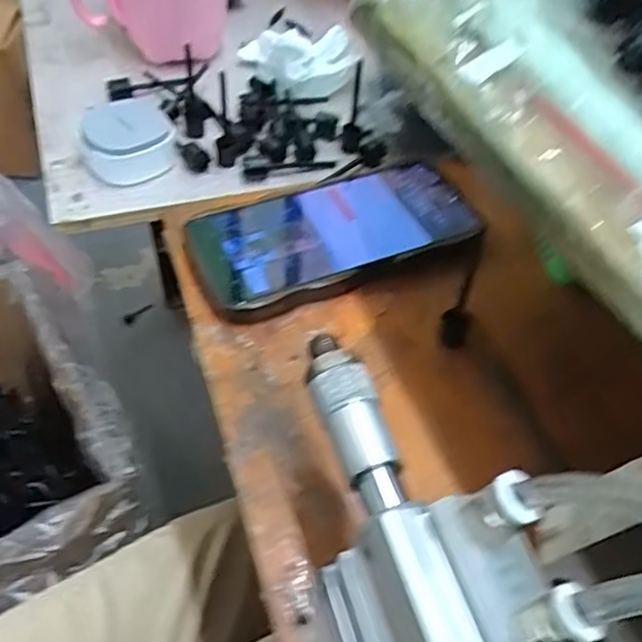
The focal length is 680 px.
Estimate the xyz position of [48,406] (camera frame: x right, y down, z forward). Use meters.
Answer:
(-0.344, 0.107, 0.851)

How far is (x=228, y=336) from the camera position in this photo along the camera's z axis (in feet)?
1.140

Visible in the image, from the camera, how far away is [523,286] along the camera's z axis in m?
0.372

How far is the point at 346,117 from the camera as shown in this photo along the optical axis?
1.533 ft

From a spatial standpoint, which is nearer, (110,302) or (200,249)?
(200,249)

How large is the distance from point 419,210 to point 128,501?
1.172 ft

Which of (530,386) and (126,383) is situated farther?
(126,383)

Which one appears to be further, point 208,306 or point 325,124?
point 325,124

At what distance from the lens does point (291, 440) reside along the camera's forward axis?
31.3 centimetres

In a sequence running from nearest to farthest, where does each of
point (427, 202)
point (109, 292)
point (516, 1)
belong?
point (516, 1)
point (427, 202)
point (109, 292)

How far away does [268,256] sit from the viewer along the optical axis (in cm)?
37.1

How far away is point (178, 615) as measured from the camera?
412 millimetres

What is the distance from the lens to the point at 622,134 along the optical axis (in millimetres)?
225

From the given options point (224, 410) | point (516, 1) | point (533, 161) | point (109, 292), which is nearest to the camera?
point (533, 161)

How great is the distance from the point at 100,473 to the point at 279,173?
316 mm

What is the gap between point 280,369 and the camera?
336 mm

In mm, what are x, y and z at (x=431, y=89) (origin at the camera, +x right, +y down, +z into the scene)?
(45, -95, 277)

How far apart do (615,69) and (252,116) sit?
0.874ft

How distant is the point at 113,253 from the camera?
1290 mm

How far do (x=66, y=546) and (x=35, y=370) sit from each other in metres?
0.335

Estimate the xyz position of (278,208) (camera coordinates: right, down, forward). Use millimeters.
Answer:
(-25, -66, 396)

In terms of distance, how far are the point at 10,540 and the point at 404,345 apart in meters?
0.375

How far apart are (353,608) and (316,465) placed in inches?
4.17
